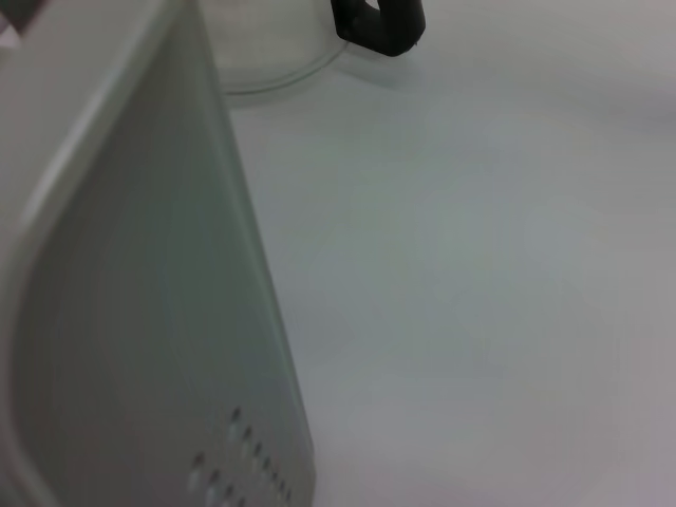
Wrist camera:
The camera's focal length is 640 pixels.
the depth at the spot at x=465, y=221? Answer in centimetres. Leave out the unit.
27.0
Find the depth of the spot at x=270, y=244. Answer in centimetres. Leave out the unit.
27.2
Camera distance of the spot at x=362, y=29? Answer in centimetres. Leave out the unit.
29.8
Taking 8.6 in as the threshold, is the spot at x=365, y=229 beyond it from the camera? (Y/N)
Y
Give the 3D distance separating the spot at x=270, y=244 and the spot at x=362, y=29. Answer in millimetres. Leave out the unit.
110
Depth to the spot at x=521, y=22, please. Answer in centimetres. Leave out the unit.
33.2
